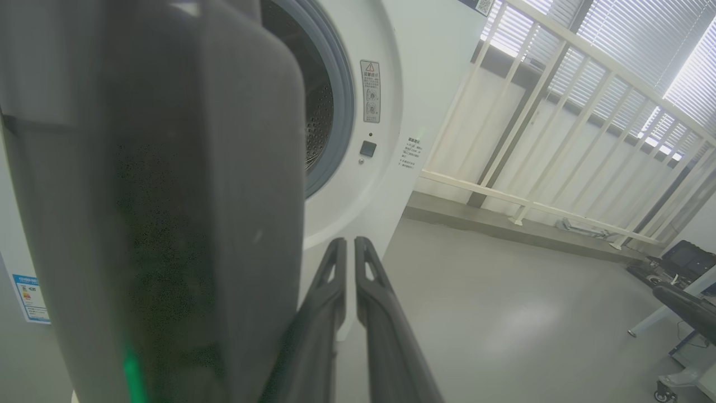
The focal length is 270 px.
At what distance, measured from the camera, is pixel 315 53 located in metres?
0.360

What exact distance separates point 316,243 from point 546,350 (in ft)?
2.954

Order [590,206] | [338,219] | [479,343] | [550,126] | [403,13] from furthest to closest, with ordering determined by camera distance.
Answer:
[590,206] > [550,126] > [479,343] > [338,219] > [403,13]

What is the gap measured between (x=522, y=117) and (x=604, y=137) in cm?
57.8

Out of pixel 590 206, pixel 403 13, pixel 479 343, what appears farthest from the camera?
pixel 590 206

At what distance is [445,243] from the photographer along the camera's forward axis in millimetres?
1352

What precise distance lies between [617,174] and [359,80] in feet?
6.898

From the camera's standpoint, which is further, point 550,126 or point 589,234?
point 589,234

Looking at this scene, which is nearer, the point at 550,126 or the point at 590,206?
the point at 550,126

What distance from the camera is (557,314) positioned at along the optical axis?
43.86 inches

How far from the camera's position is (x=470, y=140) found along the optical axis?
148.5 centimetres

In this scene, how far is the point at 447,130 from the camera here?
4.648 ft

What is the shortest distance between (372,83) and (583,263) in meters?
1.998

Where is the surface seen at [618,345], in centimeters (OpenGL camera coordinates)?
(103.3, -50.7, -105.4)

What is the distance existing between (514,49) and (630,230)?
5.522ft

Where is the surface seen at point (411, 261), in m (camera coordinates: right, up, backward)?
(0.211, -0.179, -1.108)

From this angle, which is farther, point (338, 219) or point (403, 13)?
point (338, 219)

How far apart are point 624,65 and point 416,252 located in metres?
1.498

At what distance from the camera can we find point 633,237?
195.7cm

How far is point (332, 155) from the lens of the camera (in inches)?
16.83

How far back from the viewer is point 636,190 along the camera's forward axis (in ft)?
5.830

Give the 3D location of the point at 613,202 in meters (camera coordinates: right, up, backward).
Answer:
(1.718, 0.105, -1.801)

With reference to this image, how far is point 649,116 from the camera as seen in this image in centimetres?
150.5
